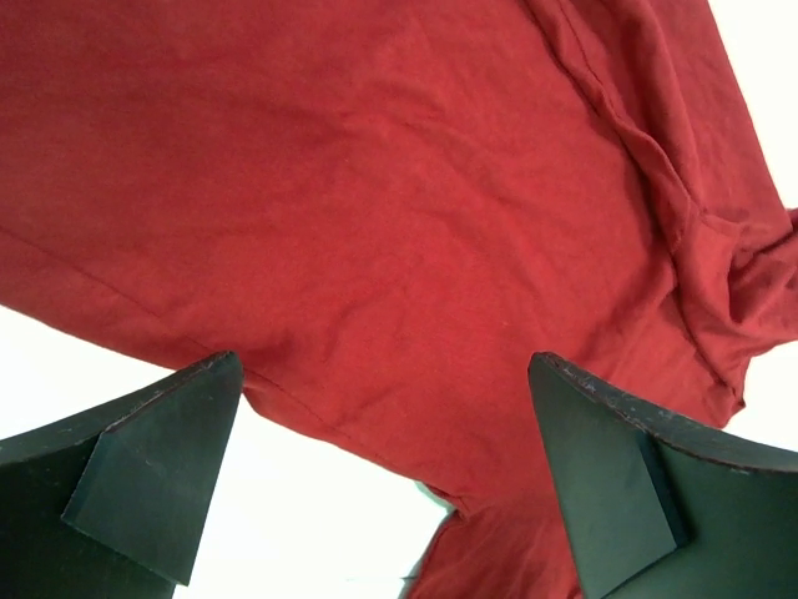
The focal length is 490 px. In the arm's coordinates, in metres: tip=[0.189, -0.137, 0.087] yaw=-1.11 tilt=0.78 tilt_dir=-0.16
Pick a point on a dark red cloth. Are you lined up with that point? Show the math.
Dark red cloth: pixel (380, 199)
Spot straight below the gripper: (300, 301)
Gap right in the picture ~ 0.041 m
Gap up in the picture ~ 0.042 m
Picture right, in the arm's axes = (cos(yaw), sin(yaw)) = (cos(-1.11), sin(-1.11)) = (0.445, -0.896)
Picture up, in the arm's axes = (-sin(yaw), cos(yaw)) = (0.896, 0.445)
Move = gap right * picture right + gap up * picture up = 0.041 * (0.445, -0.896) + 0.042 * (0.896, 0.445) = (0.056, -0.018) m
Goal = tip + move = (0.189, -0.137) + (0.056, -0.018) = (0.245, -0.155) m
Distance to move = sqrt(0.056**2 + (-0.018)**2) = 0.059 m
Lined up (within 0.02 m)? 0.059 >= 0.02, so no
